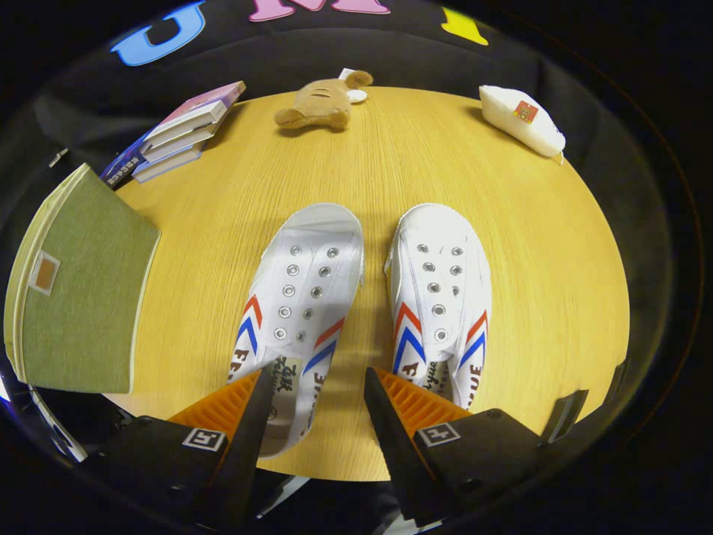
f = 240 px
Seen from the camera, the surface at (127,328) lies at a depth of 187mm.
The depth gap between the surface at (295,449) and the farther surface at (499,292) is 60mm.
By my estimate, the surface at (437,136) is 332mm from the camera.
The depth of the surface at (414,279) is 183mm.
Comparing the surface at (297,128) with the surface at (411,255), the nearer to the camera is the surface at (411,255).
